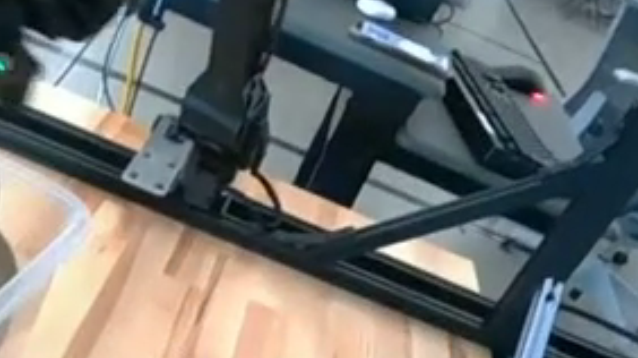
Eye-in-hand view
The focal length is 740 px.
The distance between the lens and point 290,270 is 81 centimetres.
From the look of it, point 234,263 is 78 centimetres from the camera.
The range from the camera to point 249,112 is 70 centimetres.
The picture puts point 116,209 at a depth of 76 centimetres.
